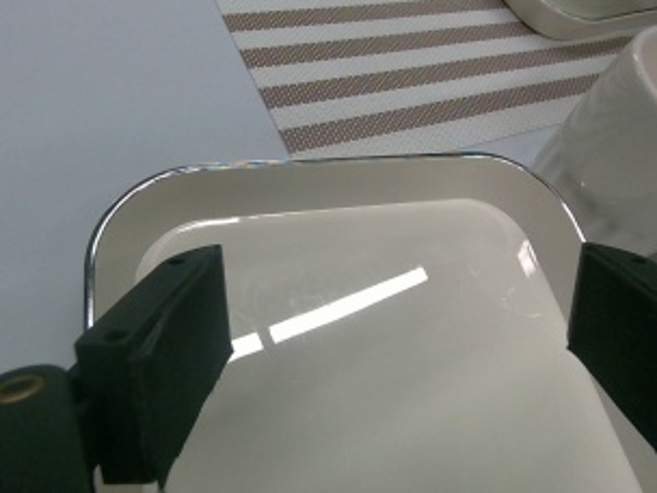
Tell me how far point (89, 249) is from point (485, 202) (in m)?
0.13

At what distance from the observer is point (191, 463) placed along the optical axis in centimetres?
12.3

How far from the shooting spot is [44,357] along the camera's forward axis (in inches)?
5.10

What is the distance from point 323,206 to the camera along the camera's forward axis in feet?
0.53

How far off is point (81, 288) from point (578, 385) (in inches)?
6.29

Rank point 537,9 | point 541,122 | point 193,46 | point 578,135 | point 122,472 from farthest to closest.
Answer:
point 537,9 > point 541,122 > point 193,46 > point 578,135 > point 122,472

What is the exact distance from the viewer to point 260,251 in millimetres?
153

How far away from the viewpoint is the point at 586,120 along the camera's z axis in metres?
0.15

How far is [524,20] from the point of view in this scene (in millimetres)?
251

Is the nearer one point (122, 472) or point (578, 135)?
point (122, 472)

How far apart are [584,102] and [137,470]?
0.558 ft

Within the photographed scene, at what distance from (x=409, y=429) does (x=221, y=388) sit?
2.19 inches

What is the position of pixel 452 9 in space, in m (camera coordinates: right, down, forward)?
(0.067, -0.127, 0.245)

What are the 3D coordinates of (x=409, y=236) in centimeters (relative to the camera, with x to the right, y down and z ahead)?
(2.9, -0.3, 16.5)

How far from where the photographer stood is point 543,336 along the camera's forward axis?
158 millimetres

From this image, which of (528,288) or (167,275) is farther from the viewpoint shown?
(528,288)

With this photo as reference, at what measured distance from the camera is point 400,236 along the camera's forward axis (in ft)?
0.54

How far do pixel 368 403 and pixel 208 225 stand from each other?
0.07 m

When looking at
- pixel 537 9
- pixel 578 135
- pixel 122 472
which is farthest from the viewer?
pixel 537 9

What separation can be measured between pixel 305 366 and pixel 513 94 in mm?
167

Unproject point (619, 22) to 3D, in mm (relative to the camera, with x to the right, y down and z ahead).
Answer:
(162, -125, 249)

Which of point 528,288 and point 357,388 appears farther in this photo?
point 528,288

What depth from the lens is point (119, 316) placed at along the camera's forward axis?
7.1 centimetres
